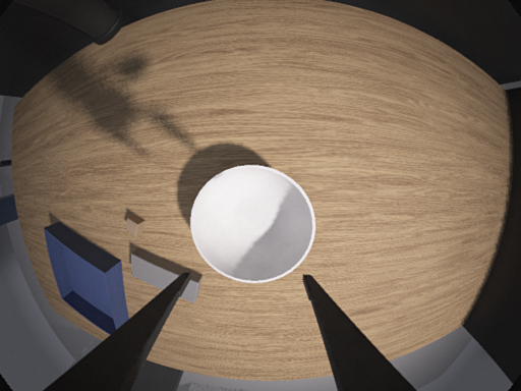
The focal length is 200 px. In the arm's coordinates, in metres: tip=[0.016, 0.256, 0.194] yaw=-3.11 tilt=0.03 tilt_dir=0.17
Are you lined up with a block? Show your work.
Block: at (163, 273)
Going straight down, the gripper lands at: (257, 209)
Error right in the picture ≈ -0.151 m
Error up in the picture ≈ -0.102 m
Picture right, in the arm's axes = (cos(yaw), sin(yaw)) = (cos(-3.11), sin(-3.11)) = (-1.000, -0.032)
Picture up, in the arm's axes = (-sin(yaw), cos(yaw)) = (0.032, -1.000)
Move = error right × picture right + error up × picture up = -0.151 × (-1.000, -0.032) + (-0.102) × (0.032, -1.000) = (0.148, 0.107) m
New position = tip + move = (0.016, 0.256) + (0.148, 0.107) = (0.164, 0.363) m
Distance to move = √(0.148² + 0.107²) = 0.183 m
Lined up (within 0.02 m)? 0.183 ≥ 0.02, so no
